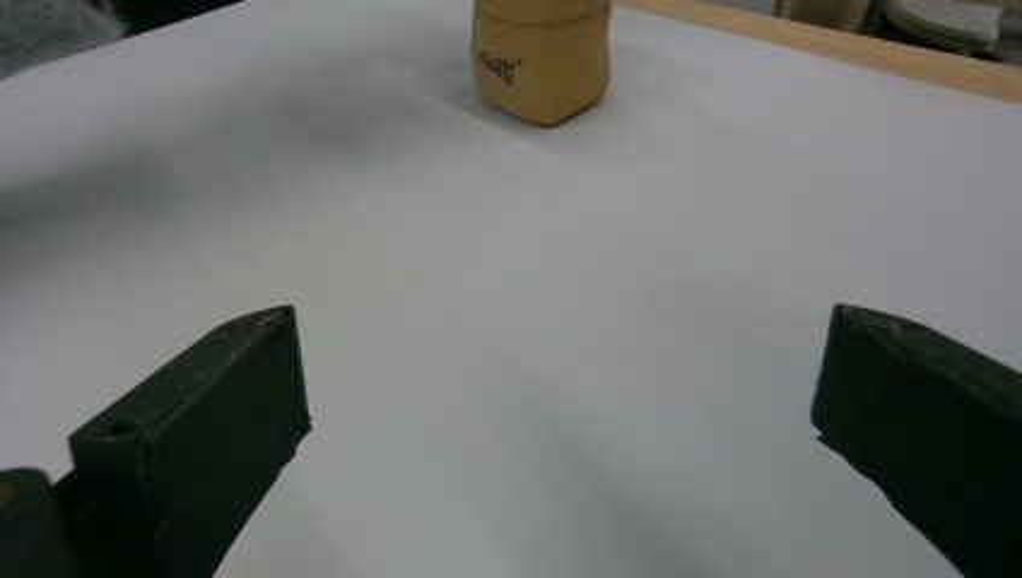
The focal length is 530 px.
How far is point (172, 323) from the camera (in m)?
0.222
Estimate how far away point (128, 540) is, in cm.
5.7
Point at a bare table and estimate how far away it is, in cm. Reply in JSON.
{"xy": [543, 362], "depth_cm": 18.9}
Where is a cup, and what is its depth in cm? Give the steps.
Location: (541, 59)
Endpoints: (473, 63), (608, 63)
Size in pixels = 608 − 473 = 135 px
Actual size ≈ 7.7 cm
Depth = focal length × actual size ÷ size in pixels = 530 × 7.7 ÷ 135 = 30.2 cm
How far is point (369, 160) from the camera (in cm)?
29.9
